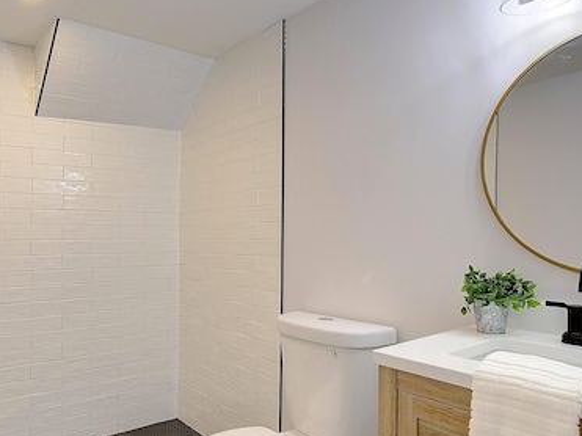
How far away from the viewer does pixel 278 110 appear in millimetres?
2359

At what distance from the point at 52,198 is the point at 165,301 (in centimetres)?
94

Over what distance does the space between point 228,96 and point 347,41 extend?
0.82 meters

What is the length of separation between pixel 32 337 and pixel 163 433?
0.96 m

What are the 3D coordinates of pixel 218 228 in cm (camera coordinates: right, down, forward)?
(-42, 6, 269)

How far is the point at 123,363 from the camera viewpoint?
2.74m

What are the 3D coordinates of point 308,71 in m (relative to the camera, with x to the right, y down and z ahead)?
(0.06, -0.66, 2.24)

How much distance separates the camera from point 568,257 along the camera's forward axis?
1.51 m

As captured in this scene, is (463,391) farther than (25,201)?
No

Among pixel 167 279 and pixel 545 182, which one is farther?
pixel 167 279

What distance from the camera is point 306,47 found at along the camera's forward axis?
225 cm

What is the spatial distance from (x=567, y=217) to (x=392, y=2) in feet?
3.28

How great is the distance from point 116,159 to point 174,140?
0.42 metres

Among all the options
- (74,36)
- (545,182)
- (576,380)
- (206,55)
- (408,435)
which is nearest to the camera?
(576,380)

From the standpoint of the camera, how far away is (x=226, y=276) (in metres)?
2.63

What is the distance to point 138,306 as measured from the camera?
2824 millimetres

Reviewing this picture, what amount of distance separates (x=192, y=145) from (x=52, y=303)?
4.07 ft

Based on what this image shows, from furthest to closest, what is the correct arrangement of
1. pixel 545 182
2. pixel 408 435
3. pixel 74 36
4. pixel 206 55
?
pixel 206 55 → pixel 74 36 → pixel 545 182 → pixel 408 435

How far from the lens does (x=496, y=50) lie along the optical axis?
1.66 meters

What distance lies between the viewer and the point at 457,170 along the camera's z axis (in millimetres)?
1748

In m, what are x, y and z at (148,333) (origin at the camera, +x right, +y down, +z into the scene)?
(-0.88, 0.71, 2.86)

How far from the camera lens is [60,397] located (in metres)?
2.49
